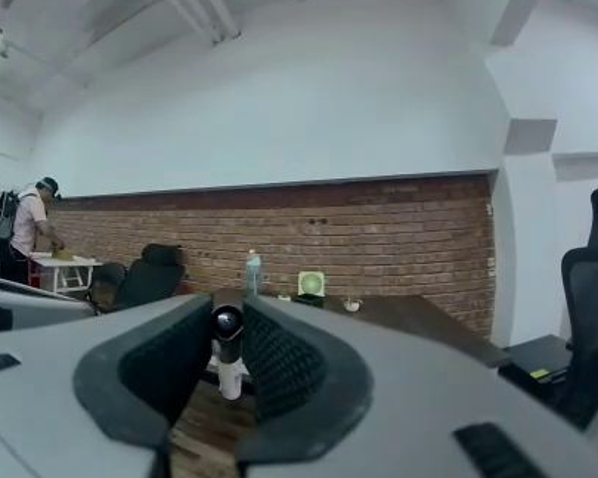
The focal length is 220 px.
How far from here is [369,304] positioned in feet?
3.951

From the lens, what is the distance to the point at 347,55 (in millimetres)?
1258

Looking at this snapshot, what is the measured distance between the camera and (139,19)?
1154 millimetres

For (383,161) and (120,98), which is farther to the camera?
(120,98)

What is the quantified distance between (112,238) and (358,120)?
2350 mm

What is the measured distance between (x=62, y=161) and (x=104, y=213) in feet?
4.384

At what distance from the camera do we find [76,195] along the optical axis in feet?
5.509

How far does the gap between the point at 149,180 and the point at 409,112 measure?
1938 millimetres

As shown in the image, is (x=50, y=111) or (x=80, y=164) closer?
(x=80, y=164)

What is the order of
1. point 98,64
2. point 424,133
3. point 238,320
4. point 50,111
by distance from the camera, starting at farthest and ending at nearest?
point 50,111, point 98,64, point 424,133, point 238,320

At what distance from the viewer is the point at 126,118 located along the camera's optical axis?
5.140 feet

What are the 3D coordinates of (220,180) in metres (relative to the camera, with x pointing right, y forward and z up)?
(-0.515, 1.388, 0.385)

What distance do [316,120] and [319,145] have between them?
17.5 centimetres

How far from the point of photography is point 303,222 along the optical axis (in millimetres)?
1441

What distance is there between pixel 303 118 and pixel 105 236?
218.7 cm

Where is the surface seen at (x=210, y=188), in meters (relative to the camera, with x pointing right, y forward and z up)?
(-0.598, 1.408, 0.340)

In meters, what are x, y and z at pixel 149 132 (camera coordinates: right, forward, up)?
(-1.285, 1.503, 0.922)

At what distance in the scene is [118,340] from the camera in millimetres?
53

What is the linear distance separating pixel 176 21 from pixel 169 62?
1.531 feet

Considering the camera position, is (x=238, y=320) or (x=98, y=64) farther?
(x=98, y=64)

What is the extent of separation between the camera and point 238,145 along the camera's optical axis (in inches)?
54.04

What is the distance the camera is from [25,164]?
205.6 cm

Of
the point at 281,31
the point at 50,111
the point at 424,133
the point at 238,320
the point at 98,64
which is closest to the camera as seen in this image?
the point at 238,320
